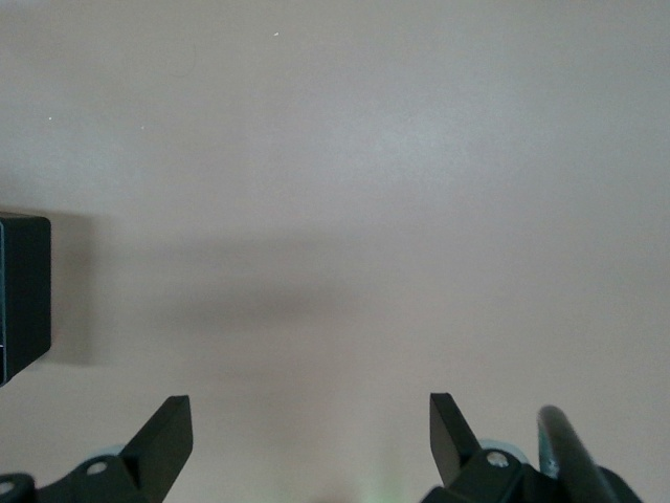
### If I drew a straight line from the box located at (21, 293) to the spot at (652, 233), how long would it be in meters?
0.940 m.

### Work out how far the box located at (21, 293) is from the camera's viewpoint. Answer in meters.
0.572 m.

### distance camera the spot at (551, 247)
Answer in meters.
0.623 m.

### Straight-line distance, the spot at (551, 247) to the spot at (97, 319) in meters?
0.732 m.

